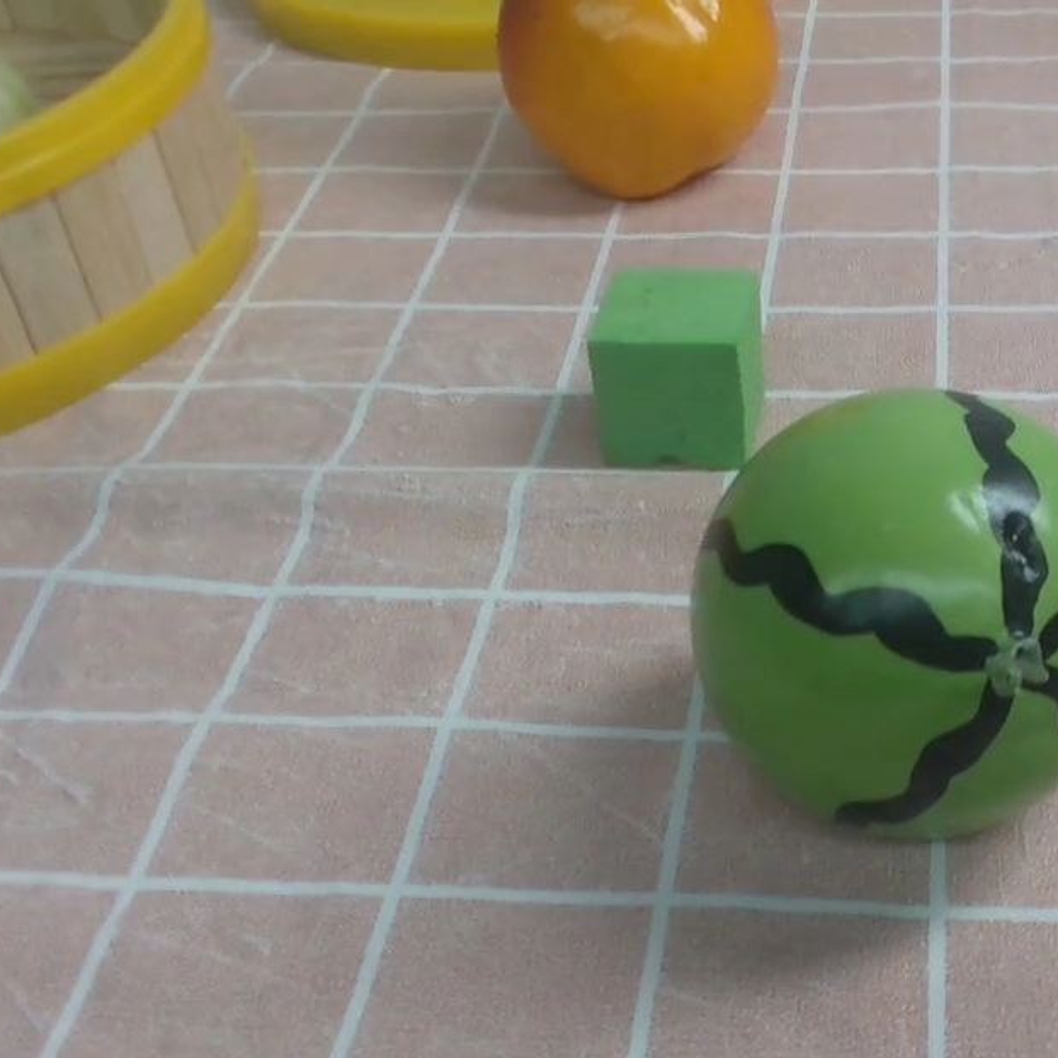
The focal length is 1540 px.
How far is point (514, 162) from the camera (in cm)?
50.1
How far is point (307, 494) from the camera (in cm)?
37.7
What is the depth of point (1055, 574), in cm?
23.5
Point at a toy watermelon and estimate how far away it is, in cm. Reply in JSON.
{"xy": [914, 575], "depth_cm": 23.1}
